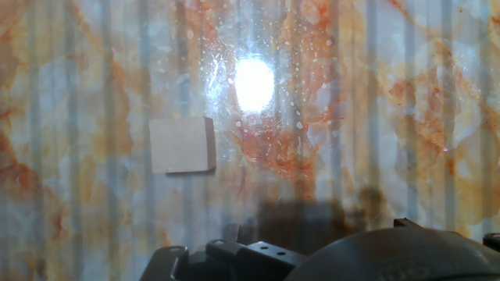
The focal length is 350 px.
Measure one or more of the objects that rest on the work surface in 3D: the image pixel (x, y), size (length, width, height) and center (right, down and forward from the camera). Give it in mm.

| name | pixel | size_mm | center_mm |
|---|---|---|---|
| white square block | [186, 144] | [63, 56, 62] | [-71, 4, 398] |

